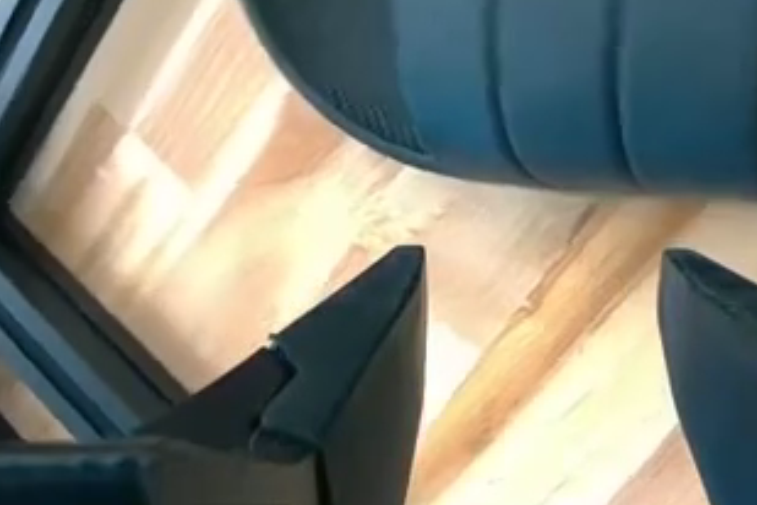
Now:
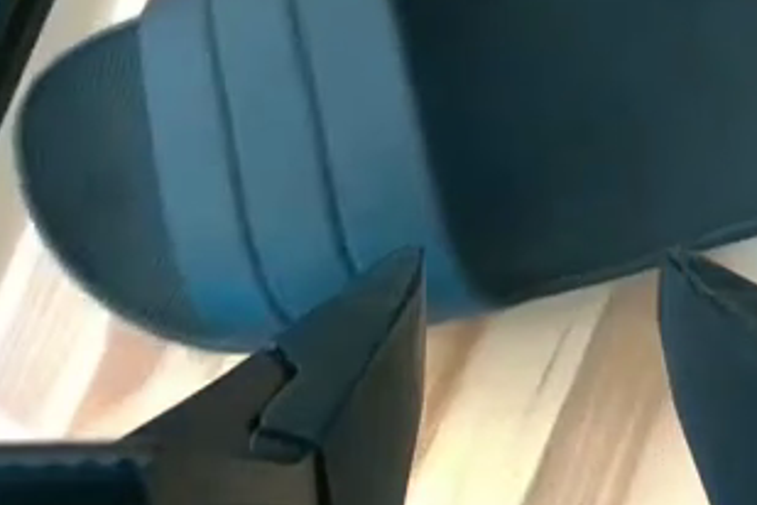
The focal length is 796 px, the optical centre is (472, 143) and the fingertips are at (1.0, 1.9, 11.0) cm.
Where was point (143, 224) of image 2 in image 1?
[361, 4]
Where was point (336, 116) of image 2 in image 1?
out of view
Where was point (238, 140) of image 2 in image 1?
out of view
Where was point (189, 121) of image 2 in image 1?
out of view
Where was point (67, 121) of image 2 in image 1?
out of view
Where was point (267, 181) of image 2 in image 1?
out of view
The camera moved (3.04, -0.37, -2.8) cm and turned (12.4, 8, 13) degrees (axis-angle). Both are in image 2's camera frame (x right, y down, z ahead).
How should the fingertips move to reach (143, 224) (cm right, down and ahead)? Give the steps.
Same point in image 1: (361, 4)
Lens distortion: small
Corrected for the turn = (361, 4) rotated by (-12.4, -8, -13) degrees = (237, 217)
Disparity in x = 237 - 143 = 94 px
Pixels from centre = 237 - 472 = -235 px
Depth = (focal length · move right - pixels from centre · move ahead) / disparity = (796 · 3.04 - (-235) · (-2.8)) / 94 = (2419.84 - 658) / 94 = 1761.84 / 94 = 18.7 cm
Right of the camera = (x - centre x) · depth / focal length = (143 - 472) · 18.7 / 796 = -7.7 cm
Down from the camera = (y - centre y) · depth / focal length = (224 - 143) · 18.7 / 796 = 1.9 cm
Offset = (right, down, depth) - fingertips = (-7.7, 1.9, 18.7) - (1.0, 1.9, 11.0) = (-8.7, 0.0, 7.7) cm
Between the fingers? no
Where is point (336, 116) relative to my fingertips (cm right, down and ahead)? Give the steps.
Same point in image 1: out of view, so can't triangulate
Estimated depth ≈ 15.3 cm
Right of the camera = (x - centre x) · depth / focal length = (336 - 472) · 15.3 / 796 = -2.6 cm
Down from the camera = (y - centre y) · depth / focal length = (116 - 143) · 15.3 / 796 = -0.5 cm
Offset = (right, down, depth) - fingertips = (-2.6, -0.5, 15.3) - (1.0, 1.9, 11.0) = (-3.6, -2.4, 4.3) cm
Between the fingers? no
